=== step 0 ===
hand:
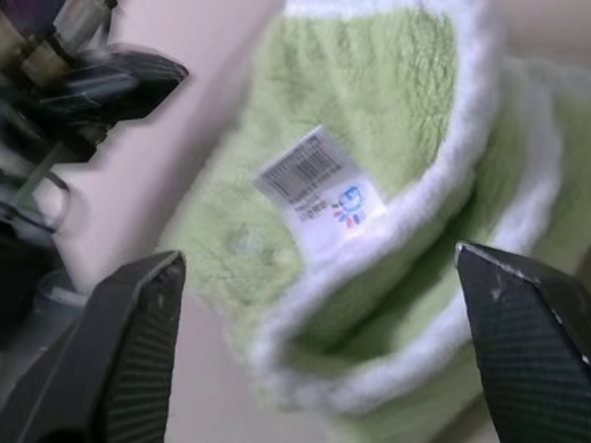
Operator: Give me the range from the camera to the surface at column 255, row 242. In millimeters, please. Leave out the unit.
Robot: 193
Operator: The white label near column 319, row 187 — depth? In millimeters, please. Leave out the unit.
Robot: 182
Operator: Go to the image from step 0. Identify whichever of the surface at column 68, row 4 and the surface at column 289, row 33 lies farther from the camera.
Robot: surface at column 68, row 4
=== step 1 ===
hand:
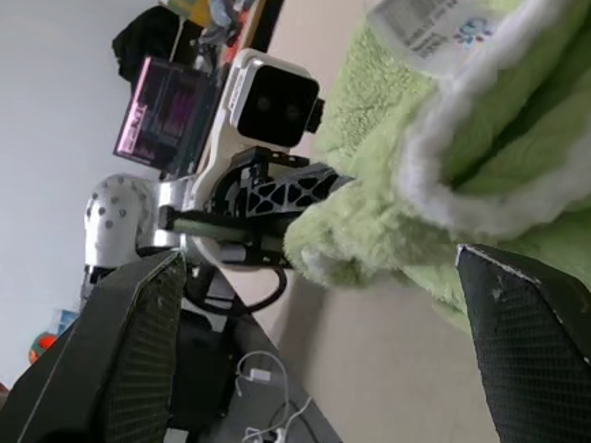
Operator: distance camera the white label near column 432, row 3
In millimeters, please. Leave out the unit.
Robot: 172
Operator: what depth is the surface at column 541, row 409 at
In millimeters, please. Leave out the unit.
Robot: 74
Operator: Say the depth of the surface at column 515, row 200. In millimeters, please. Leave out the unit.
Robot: 122
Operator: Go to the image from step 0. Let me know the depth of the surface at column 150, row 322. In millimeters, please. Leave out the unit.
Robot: 77
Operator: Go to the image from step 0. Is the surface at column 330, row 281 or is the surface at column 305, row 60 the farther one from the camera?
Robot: surface at column 305, row 60
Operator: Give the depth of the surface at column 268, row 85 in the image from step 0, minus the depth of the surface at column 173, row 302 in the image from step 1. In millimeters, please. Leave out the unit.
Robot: 118
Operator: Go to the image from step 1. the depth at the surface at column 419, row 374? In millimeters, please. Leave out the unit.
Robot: 224
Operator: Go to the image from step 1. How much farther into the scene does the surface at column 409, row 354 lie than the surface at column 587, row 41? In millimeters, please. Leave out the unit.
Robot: 110
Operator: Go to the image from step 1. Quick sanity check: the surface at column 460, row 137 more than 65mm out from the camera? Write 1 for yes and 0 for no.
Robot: 1
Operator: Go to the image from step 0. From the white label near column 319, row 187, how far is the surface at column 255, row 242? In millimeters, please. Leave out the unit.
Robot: 32
